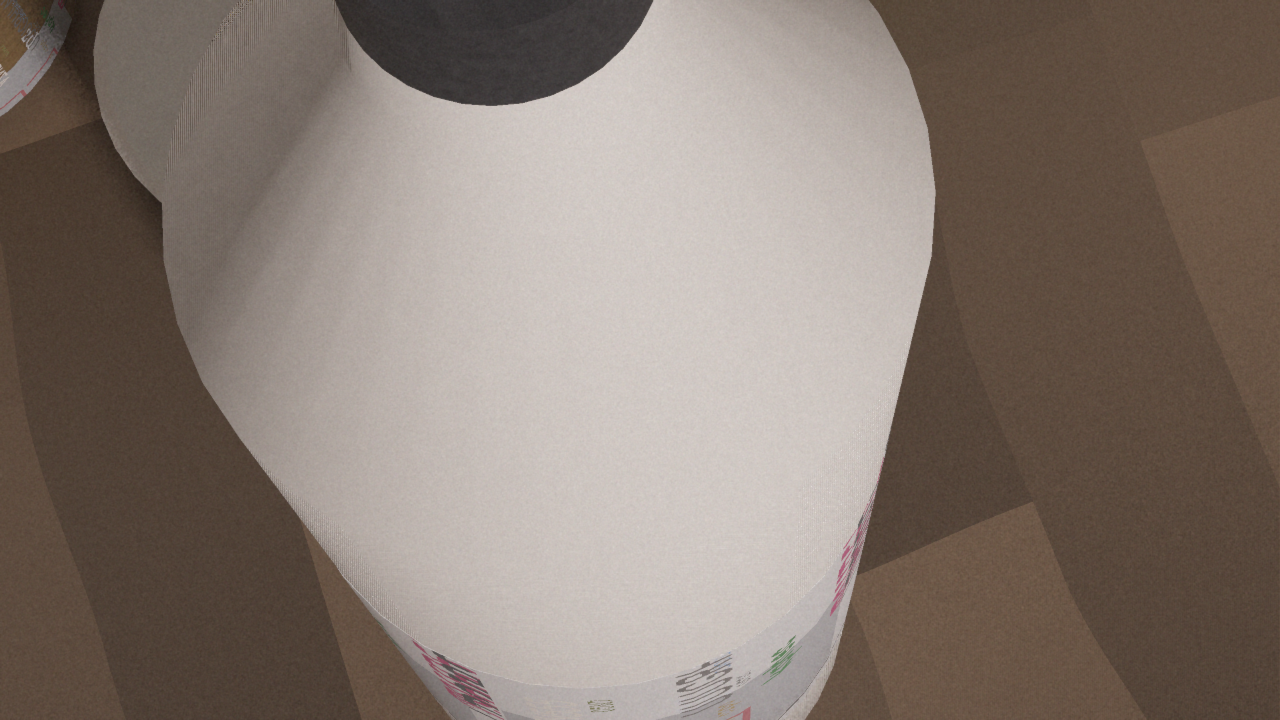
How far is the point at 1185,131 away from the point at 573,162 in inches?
12.82

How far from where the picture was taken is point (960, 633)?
49.8 centimetres

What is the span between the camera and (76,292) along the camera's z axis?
1.725 ft

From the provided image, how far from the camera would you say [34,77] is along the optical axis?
0.531 metres

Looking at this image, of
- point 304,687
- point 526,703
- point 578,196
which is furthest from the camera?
point 304,687

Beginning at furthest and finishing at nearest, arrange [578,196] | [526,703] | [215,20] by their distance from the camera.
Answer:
[215,20]
[526,703]
[578,196]

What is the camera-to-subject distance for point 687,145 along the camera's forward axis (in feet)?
0.768

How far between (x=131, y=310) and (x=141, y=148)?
0.036 metres

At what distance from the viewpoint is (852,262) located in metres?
0.261

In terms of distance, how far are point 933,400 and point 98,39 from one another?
0.189 metres

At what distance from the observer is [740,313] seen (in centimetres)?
25.0

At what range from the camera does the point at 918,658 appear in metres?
0.497

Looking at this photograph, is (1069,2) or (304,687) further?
(1069,2)

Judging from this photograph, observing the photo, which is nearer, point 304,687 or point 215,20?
point 304,687

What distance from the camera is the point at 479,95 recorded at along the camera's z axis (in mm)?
214

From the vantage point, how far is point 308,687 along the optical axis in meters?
0.500

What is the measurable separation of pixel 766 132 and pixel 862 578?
26.9 cm

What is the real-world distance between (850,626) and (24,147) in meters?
0.206

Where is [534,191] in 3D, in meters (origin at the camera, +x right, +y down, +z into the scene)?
(-0.010, -0.016, 0.228)

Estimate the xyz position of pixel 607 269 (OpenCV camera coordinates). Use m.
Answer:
(-0.003, -0.009, 0.237)

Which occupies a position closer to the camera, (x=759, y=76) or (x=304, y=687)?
(x=759, y=76)

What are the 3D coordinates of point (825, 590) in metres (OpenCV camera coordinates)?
(0.027, 0.034, 0.360)

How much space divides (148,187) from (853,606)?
167 millimetres
